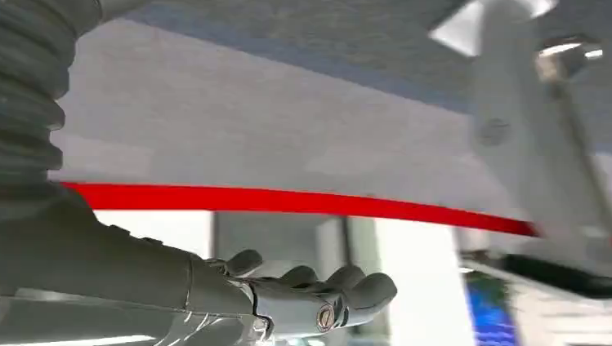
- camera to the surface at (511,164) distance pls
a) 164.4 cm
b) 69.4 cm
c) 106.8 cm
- c
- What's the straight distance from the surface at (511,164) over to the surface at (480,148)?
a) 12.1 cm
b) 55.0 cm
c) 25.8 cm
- a
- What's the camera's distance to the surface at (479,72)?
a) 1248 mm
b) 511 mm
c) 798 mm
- a
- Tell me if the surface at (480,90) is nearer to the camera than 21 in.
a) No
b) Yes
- a
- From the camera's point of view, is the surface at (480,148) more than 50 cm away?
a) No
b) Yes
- b
